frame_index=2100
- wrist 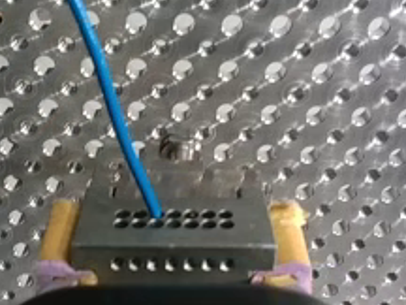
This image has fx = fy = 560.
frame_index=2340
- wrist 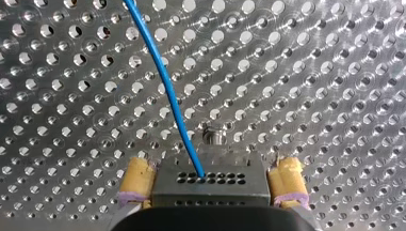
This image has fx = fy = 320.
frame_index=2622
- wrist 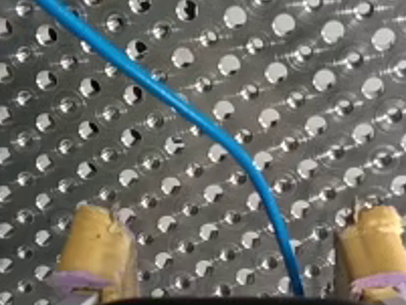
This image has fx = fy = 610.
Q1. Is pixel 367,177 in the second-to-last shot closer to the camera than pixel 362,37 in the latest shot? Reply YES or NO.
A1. NO.

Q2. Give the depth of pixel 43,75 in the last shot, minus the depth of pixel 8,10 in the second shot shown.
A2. 5 cm.

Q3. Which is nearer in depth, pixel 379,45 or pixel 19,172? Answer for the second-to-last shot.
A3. Pixel 379,45.

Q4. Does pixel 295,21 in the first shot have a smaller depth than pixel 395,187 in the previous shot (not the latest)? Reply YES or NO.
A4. YES.

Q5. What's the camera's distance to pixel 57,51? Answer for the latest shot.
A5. 26 cm.

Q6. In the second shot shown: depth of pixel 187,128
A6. 26 cm.

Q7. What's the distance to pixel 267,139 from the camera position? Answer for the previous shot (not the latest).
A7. 26 cm.

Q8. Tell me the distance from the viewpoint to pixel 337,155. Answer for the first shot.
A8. 27 cm.

